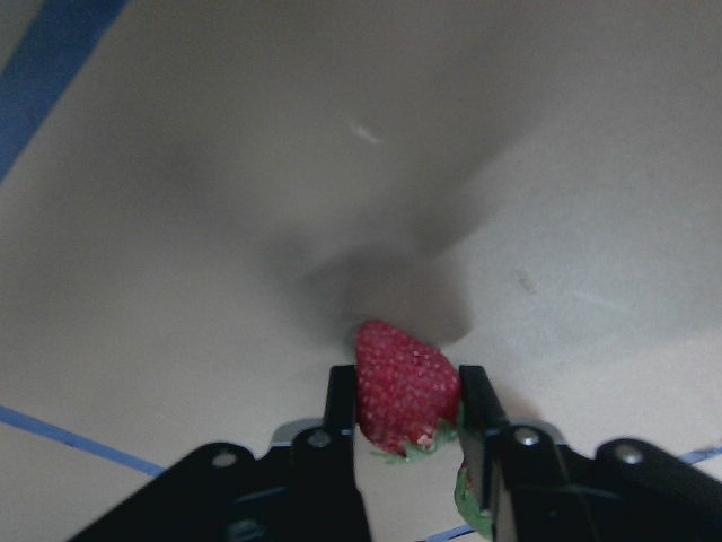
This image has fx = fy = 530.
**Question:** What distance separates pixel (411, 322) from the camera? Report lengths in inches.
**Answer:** 5.9

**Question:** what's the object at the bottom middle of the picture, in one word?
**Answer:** strawberry

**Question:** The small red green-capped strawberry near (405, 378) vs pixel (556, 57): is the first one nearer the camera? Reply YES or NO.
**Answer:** NO.

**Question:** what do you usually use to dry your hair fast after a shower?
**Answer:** a hair dryer

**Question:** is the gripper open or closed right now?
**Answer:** closed around something

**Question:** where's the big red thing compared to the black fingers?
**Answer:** it's in between the two black fingers.

